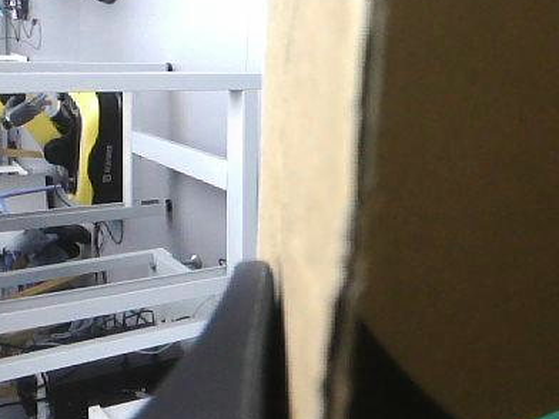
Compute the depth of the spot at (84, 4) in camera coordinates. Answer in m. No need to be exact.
The spot at (84, 4) sits about 3.35 meters away.

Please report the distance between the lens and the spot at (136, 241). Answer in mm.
Roughly 3061 millimeters from the viewpoint.

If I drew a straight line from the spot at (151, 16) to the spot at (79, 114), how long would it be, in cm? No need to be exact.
Best guess: 71 centimeters.

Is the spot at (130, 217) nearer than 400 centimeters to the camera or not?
Yes

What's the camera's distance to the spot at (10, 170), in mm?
3575 millimeters from the camera.

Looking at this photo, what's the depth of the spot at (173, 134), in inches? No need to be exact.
It's roughly 103 inches from the lens.

